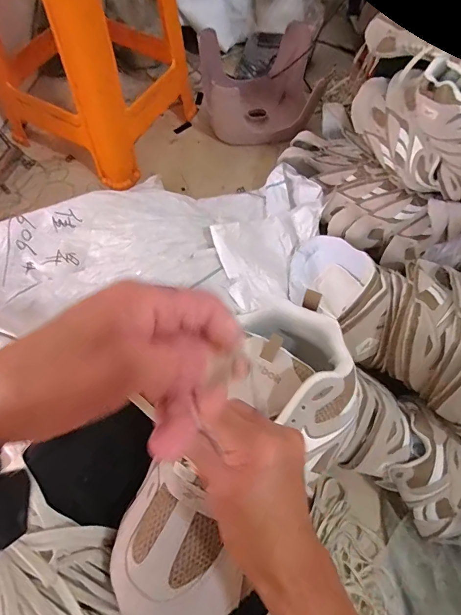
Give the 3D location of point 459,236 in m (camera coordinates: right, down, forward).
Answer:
(0.444, -0.138, 0.723)

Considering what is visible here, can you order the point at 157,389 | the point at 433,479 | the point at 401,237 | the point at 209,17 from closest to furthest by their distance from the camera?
1. the point at 157,389
2. the point at 433,479
3. the point at 401,237
4. the point at 209,17

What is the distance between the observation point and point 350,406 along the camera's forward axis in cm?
31.7

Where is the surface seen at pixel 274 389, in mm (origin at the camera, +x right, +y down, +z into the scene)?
(36, 66, 304)

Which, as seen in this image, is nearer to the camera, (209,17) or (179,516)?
(179,516)

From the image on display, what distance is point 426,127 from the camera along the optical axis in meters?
0.58

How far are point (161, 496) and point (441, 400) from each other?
0.44 meters

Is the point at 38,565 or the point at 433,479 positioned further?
the point at 433,479

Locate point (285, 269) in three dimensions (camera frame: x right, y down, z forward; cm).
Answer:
(11.9, -8.2, 80.4)

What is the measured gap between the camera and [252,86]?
1.02 m

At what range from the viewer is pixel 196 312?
170 mm

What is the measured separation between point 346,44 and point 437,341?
3.346 ft

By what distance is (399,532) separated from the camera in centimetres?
62.5

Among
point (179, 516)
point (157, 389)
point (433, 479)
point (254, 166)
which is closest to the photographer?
point (157, 389)

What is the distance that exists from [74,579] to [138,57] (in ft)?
3.83

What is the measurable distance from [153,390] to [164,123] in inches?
40.23

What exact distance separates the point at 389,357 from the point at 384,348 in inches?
0.62

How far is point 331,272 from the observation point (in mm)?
759

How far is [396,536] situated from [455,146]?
64.2 centimetres

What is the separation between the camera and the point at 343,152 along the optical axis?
82.8 cm

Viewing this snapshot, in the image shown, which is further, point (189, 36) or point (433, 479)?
point (189, 36)

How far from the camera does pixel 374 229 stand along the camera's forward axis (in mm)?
779

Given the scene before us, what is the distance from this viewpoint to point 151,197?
2.642ft
